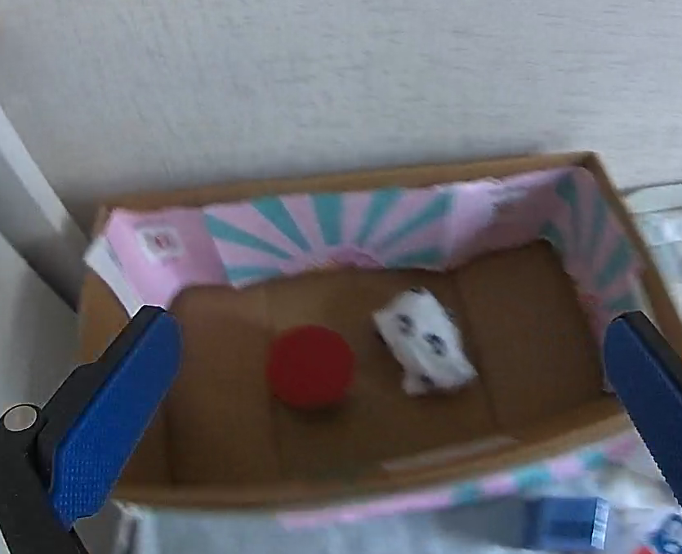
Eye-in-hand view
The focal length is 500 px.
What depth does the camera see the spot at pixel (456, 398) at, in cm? approx. 33 centimeters
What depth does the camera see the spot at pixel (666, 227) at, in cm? approx. 39 centimeters
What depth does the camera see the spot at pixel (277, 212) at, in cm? approx. 32 centimeters
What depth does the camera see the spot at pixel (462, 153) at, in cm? approx. 31 centimeters
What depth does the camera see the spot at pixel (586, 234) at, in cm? approx. 32 centimeters
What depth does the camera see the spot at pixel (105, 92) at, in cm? approx. 25 centimeters
